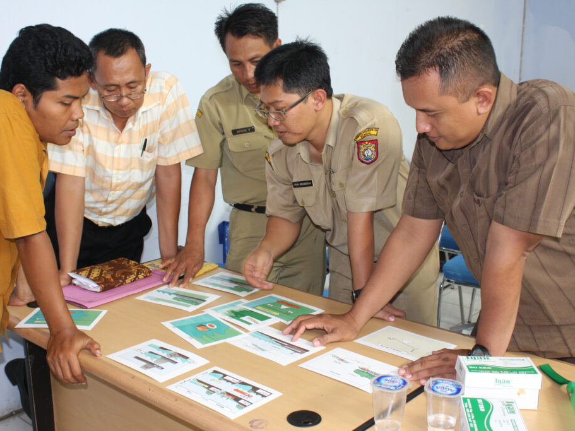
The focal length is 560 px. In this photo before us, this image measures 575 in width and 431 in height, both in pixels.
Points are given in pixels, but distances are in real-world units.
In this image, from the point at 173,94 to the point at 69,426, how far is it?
1.37 meters

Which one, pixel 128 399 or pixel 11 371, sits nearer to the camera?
pixel 128 399

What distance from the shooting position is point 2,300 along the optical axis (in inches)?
67.8

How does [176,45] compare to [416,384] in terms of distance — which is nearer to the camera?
[416,384]

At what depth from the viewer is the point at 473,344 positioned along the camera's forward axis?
1.60 metres

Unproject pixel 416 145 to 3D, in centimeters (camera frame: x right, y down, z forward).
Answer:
(39, -21, 169)

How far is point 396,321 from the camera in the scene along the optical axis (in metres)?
1.79

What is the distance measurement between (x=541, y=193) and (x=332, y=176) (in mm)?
889

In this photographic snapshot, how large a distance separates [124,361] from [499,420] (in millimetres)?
935

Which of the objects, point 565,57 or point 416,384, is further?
point 565,57

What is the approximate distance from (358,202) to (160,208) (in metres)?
1.00

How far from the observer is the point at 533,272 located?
144cm

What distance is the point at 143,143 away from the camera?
235cm

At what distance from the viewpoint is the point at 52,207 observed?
8.13 ft

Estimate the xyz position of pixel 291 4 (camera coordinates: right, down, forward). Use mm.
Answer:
(31, -1495, 3993)

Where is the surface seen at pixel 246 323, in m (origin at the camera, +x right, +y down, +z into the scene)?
(-0.13, 0.33, 1.74)

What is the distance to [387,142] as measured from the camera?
1907 millimetres

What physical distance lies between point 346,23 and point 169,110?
2.58 metres

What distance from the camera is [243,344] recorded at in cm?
159

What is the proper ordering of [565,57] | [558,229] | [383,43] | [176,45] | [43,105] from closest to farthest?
[558,229], [43,105], [176,45], [383,43], [565,57]

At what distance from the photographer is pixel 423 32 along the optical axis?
1372 millimetres

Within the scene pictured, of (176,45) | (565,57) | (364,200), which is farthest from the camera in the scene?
(565,57)

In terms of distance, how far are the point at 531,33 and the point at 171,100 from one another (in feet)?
18.7
